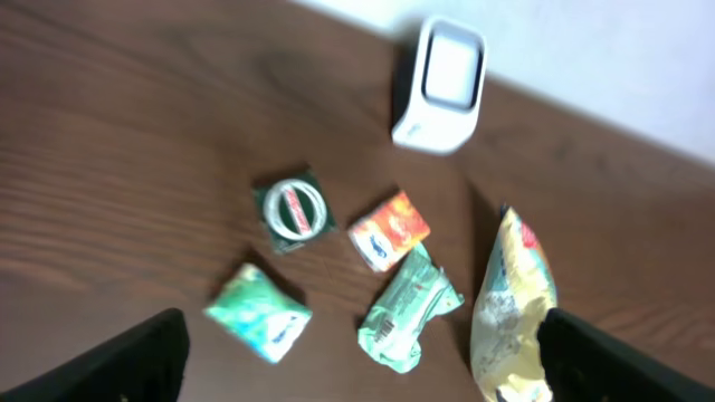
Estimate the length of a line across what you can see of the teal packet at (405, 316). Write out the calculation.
Physical size ≈ 11.2 cm
Opposite edges: (374, 359), (441, 270)
Size in pixels = √((441 − 374)² + (359 − 270)²) = 111 px
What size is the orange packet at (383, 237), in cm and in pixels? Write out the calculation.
Physical size ≈ 7.6 cm
Opposite edges: (360, 254), (418, 213)
Size in pixels = √((418 − 360)² + (254 − 213)²) = 71 px
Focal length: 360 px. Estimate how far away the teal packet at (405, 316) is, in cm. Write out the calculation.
Depth = focal length × physical size ÷ size in pixels = 360 × 11.2 ÷ 111 = 36.3 cm
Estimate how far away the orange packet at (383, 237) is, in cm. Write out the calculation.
Depth = focal length × physical size ÷ size in pixels = 360 × 7.6 ÷ 71 = 38.5 cm
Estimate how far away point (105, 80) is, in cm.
32.5
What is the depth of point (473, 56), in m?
0.403
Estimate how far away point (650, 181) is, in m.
0.645
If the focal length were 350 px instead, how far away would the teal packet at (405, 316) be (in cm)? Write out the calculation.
Depth = focal length × physical size ÷ size in pixels = 350 × 11.2 ÷ 111 = 35.3 cm
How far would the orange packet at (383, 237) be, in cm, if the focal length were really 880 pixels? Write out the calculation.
Depth = focal length × physical size ÷ size in pixels = 880 × 7.6 ÷ 71 = 94.2 cm
